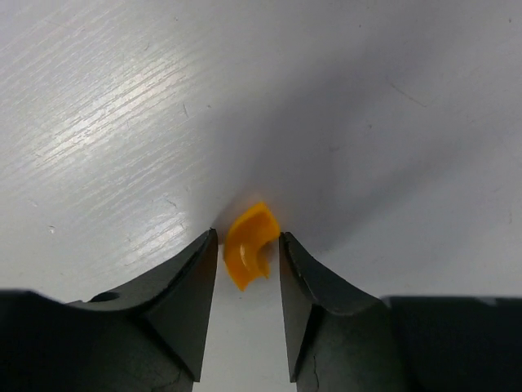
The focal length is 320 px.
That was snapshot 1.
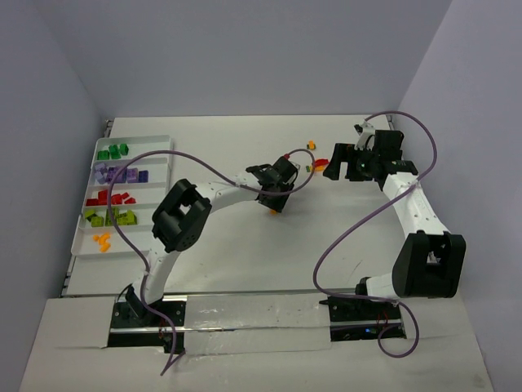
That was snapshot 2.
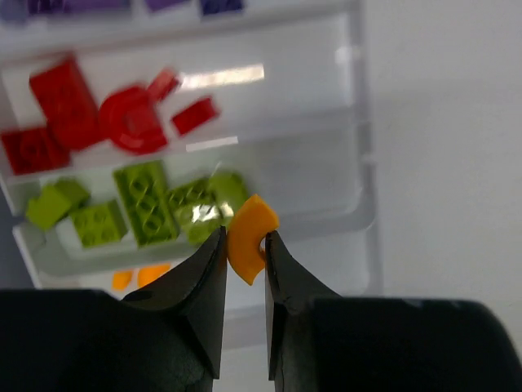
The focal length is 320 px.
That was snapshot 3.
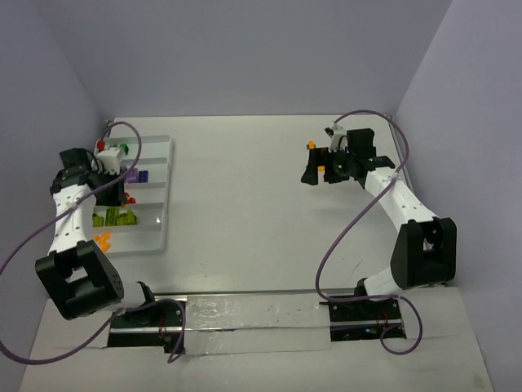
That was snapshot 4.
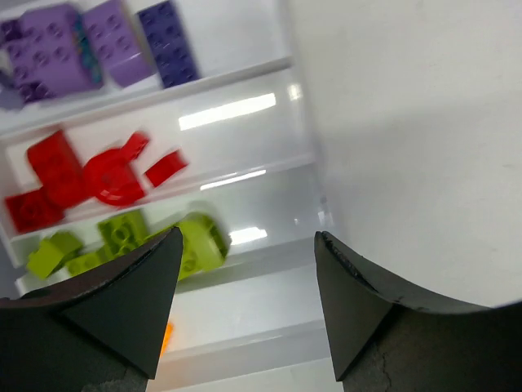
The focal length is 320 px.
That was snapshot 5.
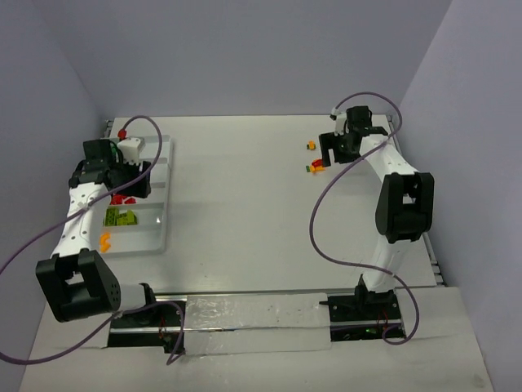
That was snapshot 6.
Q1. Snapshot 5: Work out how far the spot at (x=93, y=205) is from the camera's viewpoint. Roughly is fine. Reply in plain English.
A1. Maybe 29 centimeters.

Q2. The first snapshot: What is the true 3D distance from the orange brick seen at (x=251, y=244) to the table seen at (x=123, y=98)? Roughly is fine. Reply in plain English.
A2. About 8 centimeters.

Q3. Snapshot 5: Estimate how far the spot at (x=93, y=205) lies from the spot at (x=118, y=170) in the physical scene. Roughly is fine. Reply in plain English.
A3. Roughly 5 centimeters in a straight line.

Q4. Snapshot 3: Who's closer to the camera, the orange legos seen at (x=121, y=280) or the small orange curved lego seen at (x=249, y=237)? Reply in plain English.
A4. The small orange curved lego is closest.

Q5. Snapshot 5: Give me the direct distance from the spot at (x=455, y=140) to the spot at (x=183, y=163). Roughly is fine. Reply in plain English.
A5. About 23 centimeters apart.

